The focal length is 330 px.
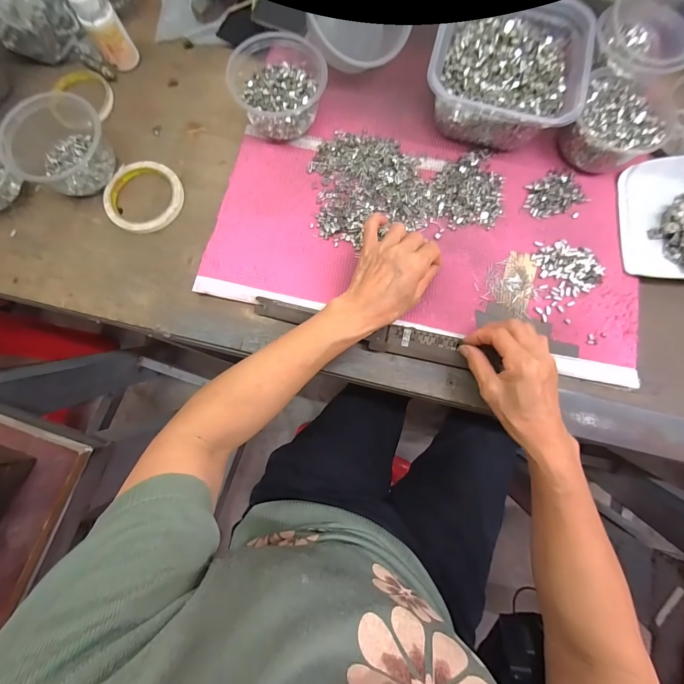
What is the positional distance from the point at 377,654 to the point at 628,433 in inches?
13.54

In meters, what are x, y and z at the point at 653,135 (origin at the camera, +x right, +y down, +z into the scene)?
(0.351, -0.233, 0.369)

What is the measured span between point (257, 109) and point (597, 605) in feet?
2.041

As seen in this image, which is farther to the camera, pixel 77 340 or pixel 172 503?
pixel 77 340

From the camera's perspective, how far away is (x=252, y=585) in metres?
0.241

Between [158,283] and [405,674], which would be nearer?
[405,674]

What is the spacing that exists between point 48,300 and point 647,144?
0.729 metres

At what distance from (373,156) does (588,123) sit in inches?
9.72

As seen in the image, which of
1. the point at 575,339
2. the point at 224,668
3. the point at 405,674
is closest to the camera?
the point at 224,668

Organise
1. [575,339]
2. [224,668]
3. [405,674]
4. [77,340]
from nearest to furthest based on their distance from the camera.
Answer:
[224,668]
[405,674]
[575,339]
[77,340]

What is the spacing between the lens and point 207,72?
0.465 m

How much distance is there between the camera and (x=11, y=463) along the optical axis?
0.369m

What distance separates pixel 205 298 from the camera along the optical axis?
0.407m

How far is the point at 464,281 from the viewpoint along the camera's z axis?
15.63 inches

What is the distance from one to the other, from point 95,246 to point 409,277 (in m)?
0.395

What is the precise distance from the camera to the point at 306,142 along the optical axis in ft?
1.415

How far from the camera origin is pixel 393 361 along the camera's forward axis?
15.48 inches

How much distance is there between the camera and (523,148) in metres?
0.428

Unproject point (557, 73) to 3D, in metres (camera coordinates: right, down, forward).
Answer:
(0.257, -0.320, 0.390)

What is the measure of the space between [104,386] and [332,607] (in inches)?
31.88

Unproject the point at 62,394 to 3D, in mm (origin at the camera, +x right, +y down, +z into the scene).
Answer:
(-582, 111, 682)

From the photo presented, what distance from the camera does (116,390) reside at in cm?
89.1

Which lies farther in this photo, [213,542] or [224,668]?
[213,542]
